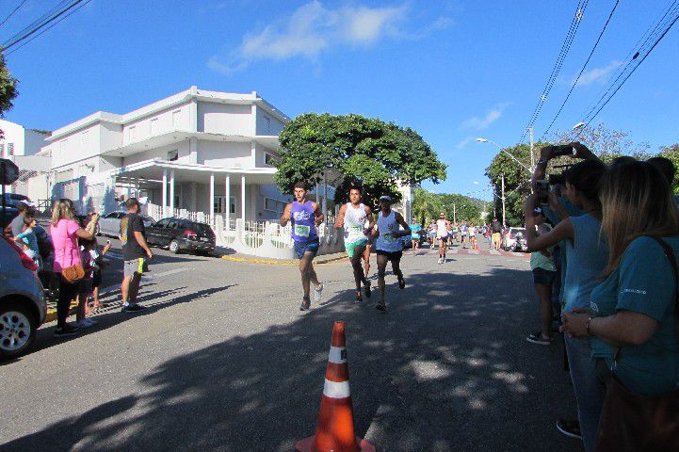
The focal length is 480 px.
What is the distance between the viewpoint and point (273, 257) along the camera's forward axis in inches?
830

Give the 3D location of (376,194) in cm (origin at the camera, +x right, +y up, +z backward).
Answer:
(202, 173, -2658)

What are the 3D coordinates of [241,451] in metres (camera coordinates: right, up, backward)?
(-0.63, -1.44, -3.09)

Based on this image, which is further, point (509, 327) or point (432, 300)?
point (432, 300)

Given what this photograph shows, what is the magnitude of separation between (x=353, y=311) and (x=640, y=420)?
5.73 m

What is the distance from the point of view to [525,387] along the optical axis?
163 inches

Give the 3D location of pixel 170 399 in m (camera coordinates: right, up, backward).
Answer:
(-1.39, -1.44, -4.00)

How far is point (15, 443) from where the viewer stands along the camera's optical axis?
3359 millimetres

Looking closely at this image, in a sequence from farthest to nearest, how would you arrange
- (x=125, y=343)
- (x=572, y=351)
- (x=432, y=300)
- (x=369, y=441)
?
(x=432, y=300)
(x=125, y=343)
(x=369, y=441)
(x=572, y=351)

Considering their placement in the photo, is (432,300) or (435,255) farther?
(435,255)

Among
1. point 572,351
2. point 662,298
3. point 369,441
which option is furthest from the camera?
point 369,441

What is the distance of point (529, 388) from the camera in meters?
4.12

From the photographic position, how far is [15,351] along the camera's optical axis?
557 cm

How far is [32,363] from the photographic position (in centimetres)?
544

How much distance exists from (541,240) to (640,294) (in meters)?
1.40

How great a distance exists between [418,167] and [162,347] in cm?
2240

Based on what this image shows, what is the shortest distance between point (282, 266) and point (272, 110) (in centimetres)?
1980

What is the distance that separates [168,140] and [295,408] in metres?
31.4

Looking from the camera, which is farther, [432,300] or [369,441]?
[432,300]

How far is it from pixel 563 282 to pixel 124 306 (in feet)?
23.5

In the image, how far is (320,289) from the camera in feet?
25.9

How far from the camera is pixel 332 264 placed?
18688 mm

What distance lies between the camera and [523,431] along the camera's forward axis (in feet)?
10.9
